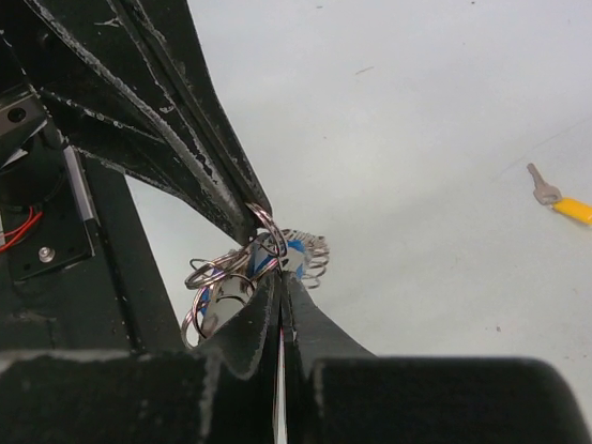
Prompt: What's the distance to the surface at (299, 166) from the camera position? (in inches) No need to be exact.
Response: ~18 inches.

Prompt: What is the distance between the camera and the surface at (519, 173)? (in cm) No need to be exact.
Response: ~45 centimetres.

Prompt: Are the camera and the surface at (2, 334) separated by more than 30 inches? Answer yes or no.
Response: No.

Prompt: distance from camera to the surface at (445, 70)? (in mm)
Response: ~530 millimetres.

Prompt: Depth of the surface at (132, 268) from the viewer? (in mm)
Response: ~384 millimetres.

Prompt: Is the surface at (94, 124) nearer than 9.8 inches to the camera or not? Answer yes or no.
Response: Yes.

